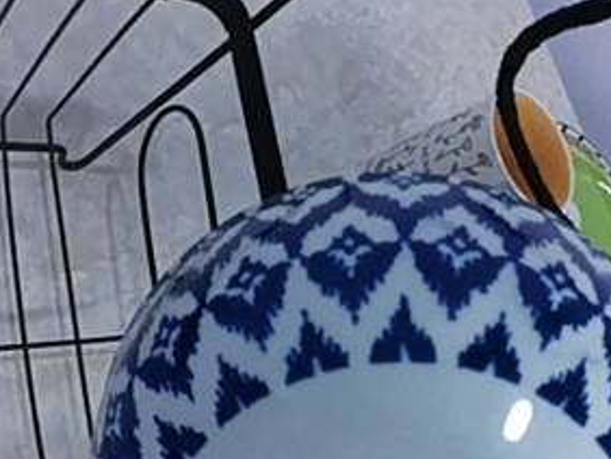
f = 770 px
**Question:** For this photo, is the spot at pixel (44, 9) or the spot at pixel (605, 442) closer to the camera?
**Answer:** The spot at pixel (605, 442)

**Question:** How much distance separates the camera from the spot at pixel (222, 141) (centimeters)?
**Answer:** 47 centimetres

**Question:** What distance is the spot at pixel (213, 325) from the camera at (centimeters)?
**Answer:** 10 centimetres

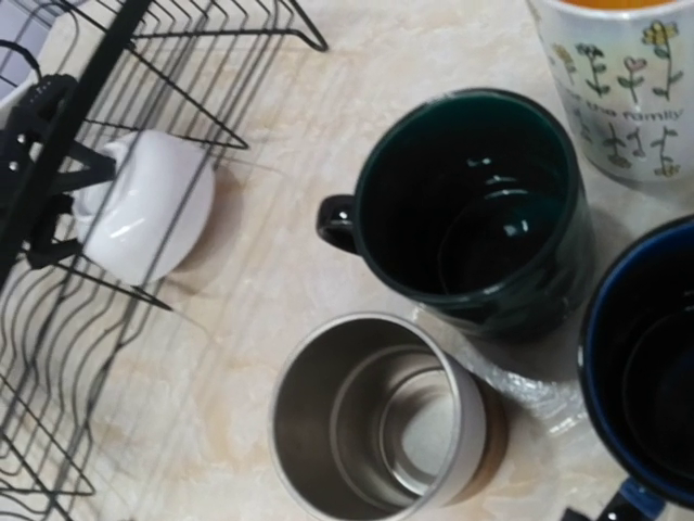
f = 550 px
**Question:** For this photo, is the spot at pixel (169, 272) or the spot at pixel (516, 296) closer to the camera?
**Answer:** The spot at pixel (516, 296)

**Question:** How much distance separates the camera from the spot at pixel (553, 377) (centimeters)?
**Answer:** 24 centimetres

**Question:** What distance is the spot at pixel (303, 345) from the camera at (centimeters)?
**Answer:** 21 centimetres

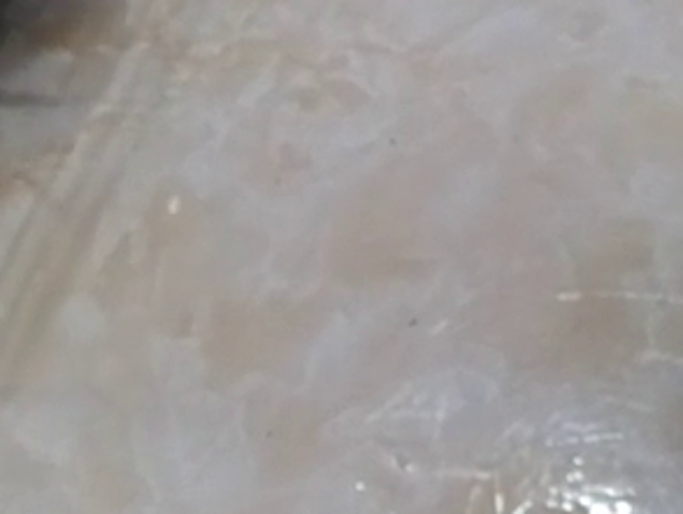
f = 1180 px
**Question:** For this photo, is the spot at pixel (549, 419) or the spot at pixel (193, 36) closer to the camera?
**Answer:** The spot at pixel (549, 419)

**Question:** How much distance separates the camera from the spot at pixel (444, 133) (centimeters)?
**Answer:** 30 centimetres

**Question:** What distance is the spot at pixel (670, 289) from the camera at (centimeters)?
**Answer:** 26 centimetres

